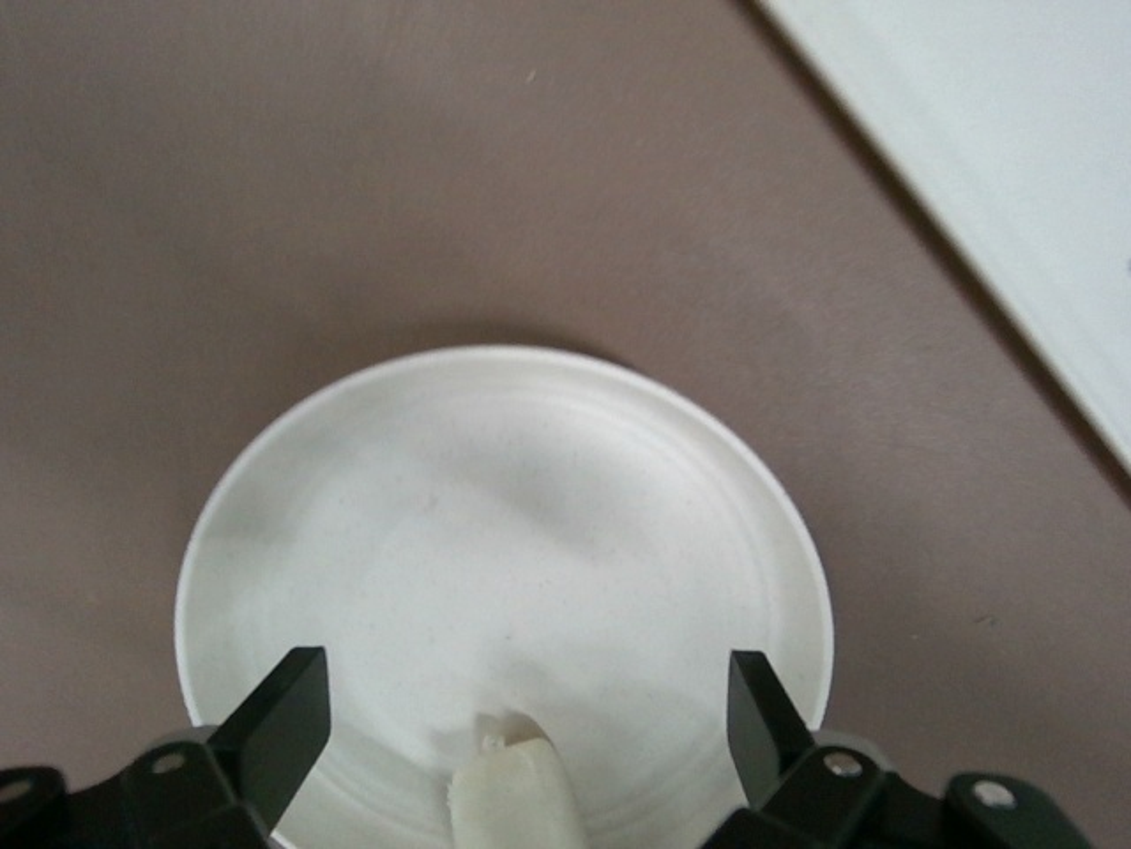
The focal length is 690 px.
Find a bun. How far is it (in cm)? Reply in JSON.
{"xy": [513, 789], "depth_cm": 21.8}
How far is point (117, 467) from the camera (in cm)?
21.6
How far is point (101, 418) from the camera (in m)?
0.212
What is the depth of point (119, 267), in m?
0.199
